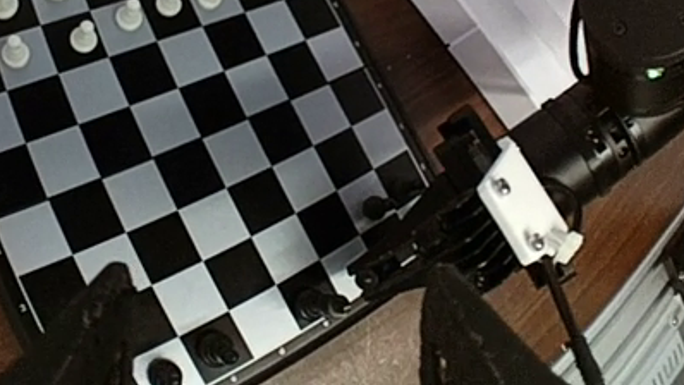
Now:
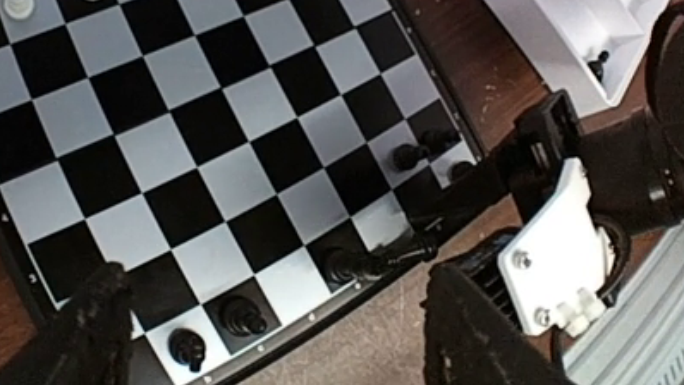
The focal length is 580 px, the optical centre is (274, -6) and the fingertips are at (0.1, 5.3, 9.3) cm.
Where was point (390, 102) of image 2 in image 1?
[360, 153]
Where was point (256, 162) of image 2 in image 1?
[233, 206]
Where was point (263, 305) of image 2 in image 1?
[236, 338]
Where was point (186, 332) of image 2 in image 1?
[164, 362]
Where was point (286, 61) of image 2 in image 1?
[262, 113]
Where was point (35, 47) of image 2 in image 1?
[29, 94]
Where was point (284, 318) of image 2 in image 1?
[256, 352]
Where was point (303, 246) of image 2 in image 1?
[275, 285]
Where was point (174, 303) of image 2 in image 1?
[154, 334]
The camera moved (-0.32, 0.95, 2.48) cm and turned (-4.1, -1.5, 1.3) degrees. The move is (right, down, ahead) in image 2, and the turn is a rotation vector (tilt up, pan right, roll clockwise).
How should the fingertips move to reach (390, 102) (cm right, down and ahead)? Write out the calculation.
Same point in image 1: (360, 153)
Lens distortion: small
With the camera's turn undone = (360, 153) rotated by (4.1, 1.5, -1.3) degrees = (377, 108)
Parallax in x = 377 − 390 = -13 px
Pixels from centre = 377 − 274 = 103 px
Depth = (focal length × move right − pixels from centre × move ahead) ÷ parallax = (580 × (-0.32) − 103 × 2.48) ÷ (-13) = (-185.6 − 255.44) ÷ (-13) = -441.04 ÷ (-13) = 33.9 cm
Right of the camera ≈ 7.0 cm
Down from the camera ≈ 6.5 cm
Offset = (right, down, depth) − fingertips = (7.0, 6.5, 33.9) − (0.1, 5.3, 9.3) = (6.9, 1.2, 24.6) cm
Between the fingers? no
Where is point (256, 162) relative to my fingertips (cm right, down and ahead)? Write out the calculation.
Same point in image 1: (233, 206)
Lens distortion: small
With the camera's turn undone = (233, 206) rotated by (4.1, 1.5, -1.3) degrees = (253, 160)
Parallax in x = 253 − 256 = -3 px, too small to triangulate
Estimated depth ≈ 29.7 cm
Right of the camera ≈ -0.9 cm
Down from the camera ≈ 8.8 cm
Offset = (right, down, depth) − fingertips = (-0.9, 8.8, 29.7) − (0.1, 5.3, 9.3) = (-1.0, 3.5, 20.4) cm
Between the fingers? no
